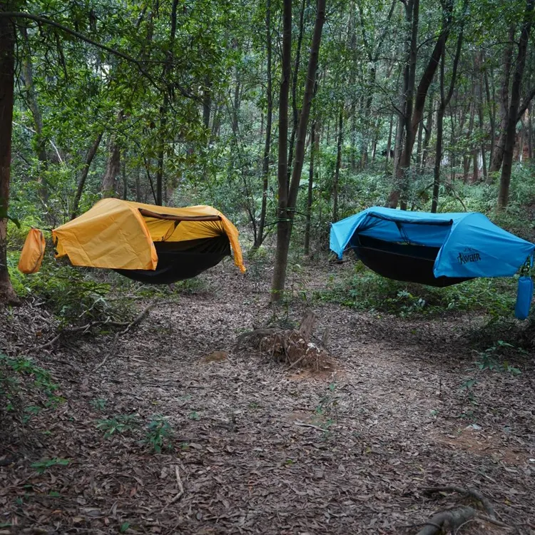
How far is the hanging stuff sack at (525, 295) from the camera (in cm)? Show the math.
Edges: (526, 276), (521, 320)
Actual size ≈ 38.2 cm
Size in pixels = √((526 − 521)² + (320 − 276)²) = 44 px
Focal length ≈ 490 px
Distance = focal length × actual size ÷ size in pixels = 490 × 38.2 ÷ 44 = 425.4 cm
